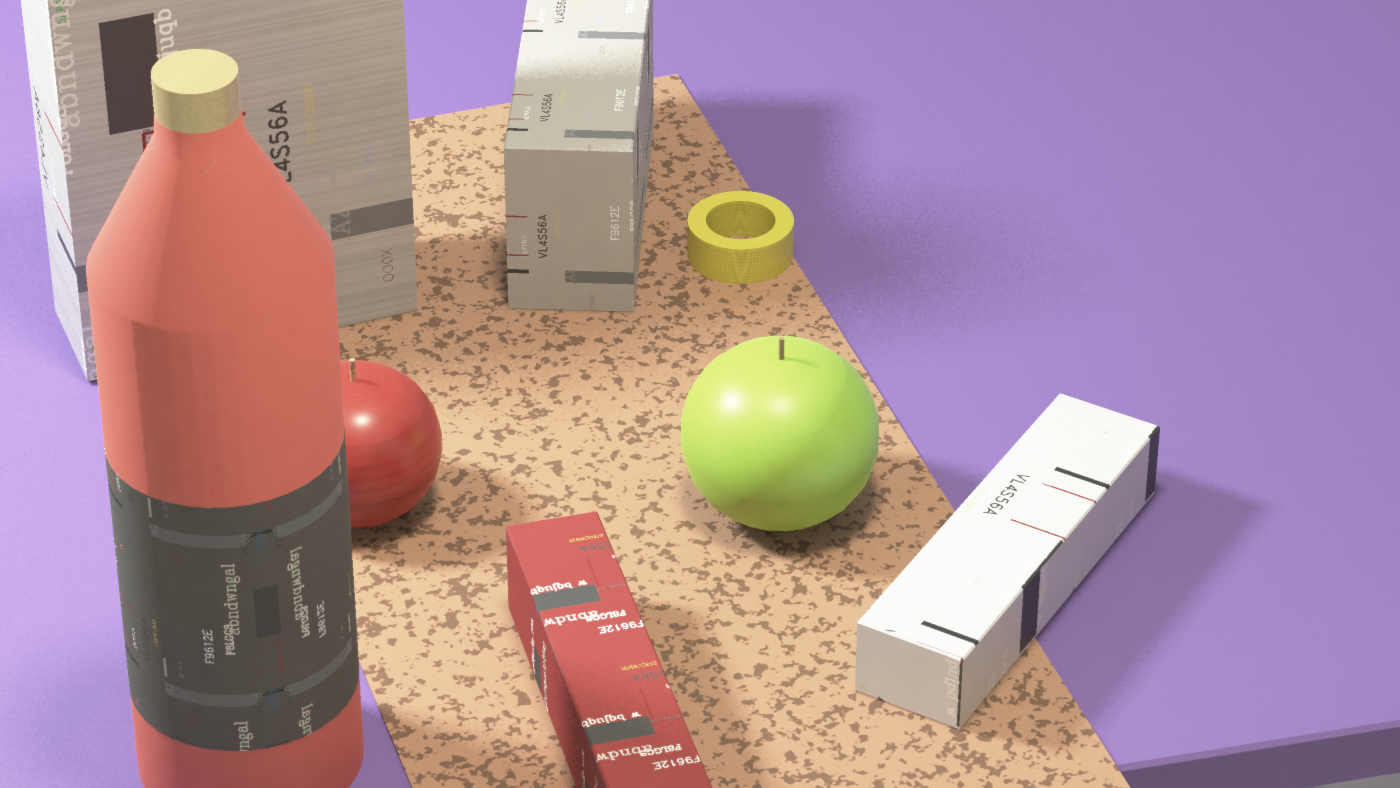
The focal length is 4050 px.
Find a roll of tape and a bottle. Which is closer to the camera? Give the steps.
Roll of tape: pixel (740, 253), depth ≈ 183.4 cm
Bottle: pixel (226, 454), depth ≈ 144.2 cm
Depths: 144.2 < 183.4
Closer: bottle
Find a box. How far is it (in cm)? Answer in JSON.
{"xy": [579, 154], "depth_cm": 177.7}
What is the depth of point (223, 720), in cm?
151.4
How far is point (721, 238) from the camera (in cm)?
184.0
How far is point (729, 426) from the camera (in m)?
1.65
